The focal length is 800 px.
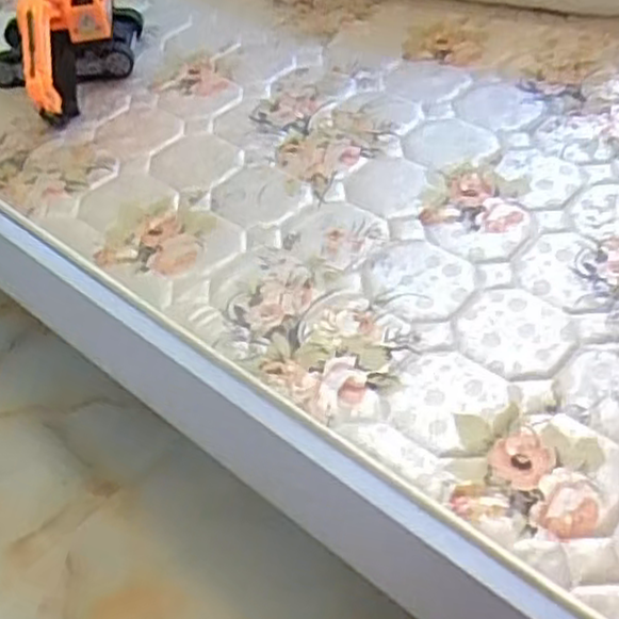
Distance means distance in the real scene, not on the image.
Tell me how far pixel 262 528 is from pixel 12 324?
26.49 inches

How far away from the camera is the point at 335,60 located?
1.351 metres

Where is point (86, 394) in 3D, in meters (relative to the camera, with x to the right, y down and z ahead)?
(-0.381, 0.146, 1.365)

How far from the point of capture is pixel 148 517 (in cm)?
115.0

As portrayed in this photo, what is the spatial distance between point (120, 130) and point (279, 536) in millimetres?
643

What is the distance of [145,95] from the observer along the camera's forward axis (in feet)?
4.142

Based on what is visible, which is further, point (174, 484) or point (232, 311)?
point (174, 484)

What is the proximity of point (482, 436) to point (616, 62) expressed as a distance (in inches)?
31.18

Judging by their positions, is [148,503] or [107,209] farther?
[148,503]

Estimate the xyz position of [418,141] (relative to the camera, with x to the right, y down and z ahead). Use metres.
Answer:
(0.157, -0.244, 1.168)

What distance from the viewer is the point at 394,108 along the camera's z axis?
1223 millimetres

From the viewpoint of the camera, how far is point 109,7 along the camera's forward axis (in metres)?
1.217

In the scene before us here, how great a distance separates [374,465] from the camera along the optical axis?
30.36 inches

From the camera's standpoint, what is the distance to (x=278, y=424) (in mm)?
809

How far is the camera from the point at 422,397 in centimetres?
83.5

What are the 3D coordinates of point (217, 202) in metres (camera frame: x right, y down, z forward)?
(-0.124, -0.144, 1.080)

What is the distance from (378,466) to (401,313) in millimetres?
213

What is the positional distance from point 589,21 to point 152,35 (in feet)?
2.517

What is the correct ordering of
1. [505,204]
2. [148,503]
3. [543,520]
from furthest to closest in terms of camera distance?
[148,503]
[505,204]
[543,520]

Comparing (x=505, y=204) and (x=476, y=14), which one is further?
(x=476, y=14)

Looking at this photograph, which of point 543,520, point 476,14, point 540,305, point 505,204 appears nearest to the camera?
point 543,520

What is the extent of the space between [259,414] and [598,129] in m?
0.690

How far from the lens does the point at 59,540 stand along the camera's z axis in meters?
1.200
